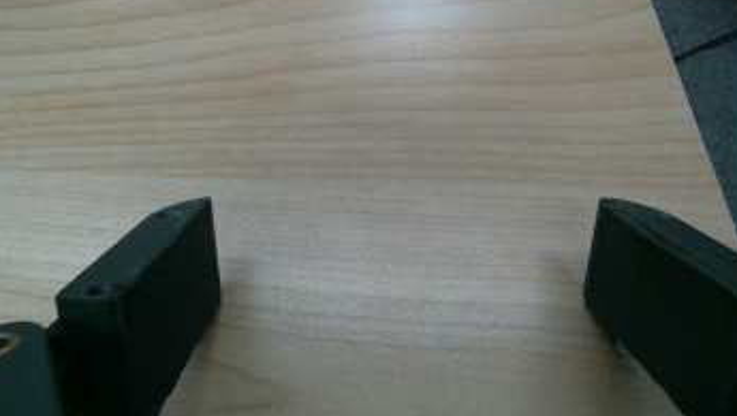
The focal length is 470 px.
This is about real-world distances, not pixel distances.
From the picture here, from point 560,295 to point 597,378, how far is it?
0.018 metres

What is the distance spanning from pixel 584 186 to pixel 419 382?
0.063m

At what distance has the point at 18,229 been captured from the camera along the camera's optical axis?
0.355 ft

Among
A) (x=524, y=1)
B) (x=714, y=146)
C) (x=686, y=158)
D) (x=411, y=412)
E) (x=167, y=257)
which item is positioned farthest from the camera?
(x=714, y=146)

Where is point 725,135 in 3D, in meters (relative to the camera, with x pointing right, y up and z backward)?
(0.737, 0.150, -0.954)

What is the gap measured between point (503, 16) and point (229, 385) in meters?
0.128

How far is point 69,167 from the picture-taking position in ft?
0.381

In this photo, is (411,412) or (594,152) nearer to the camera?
(411,412)

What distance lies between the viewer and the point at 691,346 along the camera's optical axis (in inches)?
2.67

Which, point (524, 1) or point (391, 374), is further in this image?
point (524, 1)

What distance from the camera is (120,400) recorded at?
0.063m

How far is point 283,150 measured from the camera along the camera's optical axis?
119 mm

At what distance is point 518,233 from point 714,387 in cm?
5.1

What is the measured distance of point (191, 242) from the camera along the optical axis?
0.260 feet

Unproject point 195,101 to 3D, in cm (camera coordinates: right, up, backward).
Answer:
(-4.8, 2.9, -12.6)

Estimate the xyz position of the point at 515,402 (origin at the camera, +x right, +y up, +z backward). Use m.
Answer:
(0.029, -0.039, -0.093)

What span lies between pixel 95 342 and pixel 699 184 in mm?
134

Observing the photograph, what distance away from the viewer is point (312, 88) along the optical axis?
0.128 meters

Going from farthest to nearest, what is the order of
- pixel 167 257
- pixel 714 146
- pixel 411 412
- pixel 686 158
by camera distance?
pixel 714 146 → pixel 686 158 → pixel 411 412 → pixel 167 257

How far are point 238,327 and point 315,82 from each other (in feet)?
0.227

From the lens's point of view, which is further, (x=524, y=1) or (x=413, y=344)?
(x=524, y=1)

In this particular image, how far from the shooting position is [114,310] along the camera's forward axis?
0.060 meters

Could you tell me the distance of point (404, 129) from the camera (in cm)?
12.3
